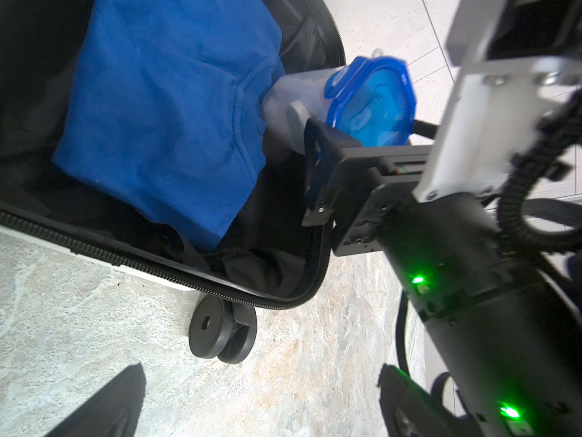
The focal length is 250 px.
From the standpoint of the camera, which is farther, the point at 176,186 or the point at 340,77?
the point at 340,77

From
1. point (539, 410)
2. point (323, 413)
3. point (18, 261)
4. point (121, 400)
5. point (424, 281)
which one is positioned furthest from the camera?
point (323, 413)

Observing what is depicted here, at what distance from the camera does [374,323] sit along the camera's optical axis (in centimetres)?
53.9

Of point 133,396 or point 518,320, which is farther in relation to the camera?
point 518,320

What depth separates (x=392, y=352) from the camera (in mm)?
580

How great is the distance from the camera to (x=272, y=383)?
31.2 cm

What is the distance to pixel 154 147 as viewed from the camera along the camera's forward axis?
18.6cm

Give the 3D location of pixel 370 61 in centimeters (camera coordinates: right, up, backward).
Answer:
(6.1, 11.5, -21.5)

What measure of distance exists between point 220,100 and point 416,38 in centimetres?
35.8

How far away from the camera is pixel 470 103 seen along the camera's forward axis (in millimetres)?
114

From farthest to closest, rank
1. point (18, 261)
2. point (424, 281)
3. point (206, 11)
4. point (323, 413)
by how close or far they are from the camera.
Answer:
1. point (323, 413)
2. point (206, 11)
3. point (18, 261)
4. point (424, 281)

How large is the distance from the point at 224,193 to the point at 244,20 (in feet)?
0.585

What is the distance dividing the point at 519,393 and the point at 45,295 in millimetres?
275

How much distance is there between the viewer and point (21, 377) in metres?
0.148

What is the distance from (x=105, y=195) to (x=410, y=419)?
22.1 centimetres

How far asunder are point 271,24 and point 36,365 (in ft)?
1.231

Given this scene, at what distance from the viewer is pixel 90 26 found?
16.4cm

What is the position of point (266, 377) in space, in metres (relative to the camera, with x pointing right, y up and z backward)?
(-0.032, -0.187, -0.306)

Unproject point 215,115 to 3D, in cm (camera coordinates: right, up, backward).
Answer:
(-6.8, 8.4, -22.1)

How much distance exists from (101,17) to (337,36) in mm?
315

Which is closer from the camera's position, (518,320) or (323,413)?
(518,320)

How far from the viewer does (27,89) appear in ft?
0.539

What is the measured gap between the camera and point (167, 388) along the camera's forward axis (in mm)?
218
